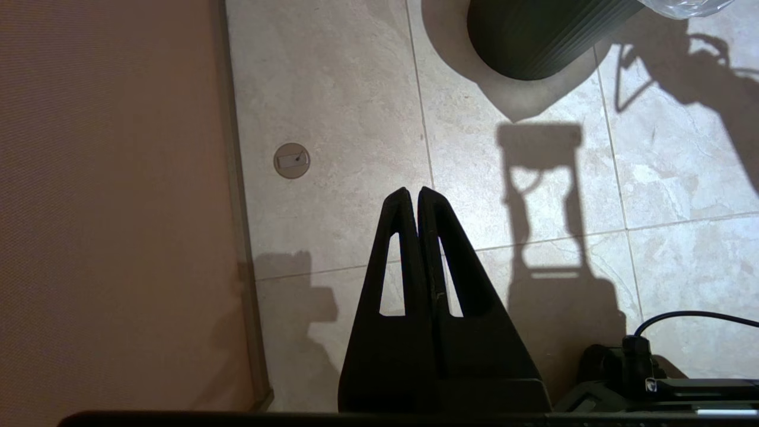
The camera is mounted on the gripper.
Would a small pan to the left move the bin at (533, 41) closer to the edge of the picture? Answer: yes
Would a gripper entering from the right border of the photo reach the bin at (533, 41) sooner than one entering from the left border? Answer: yes
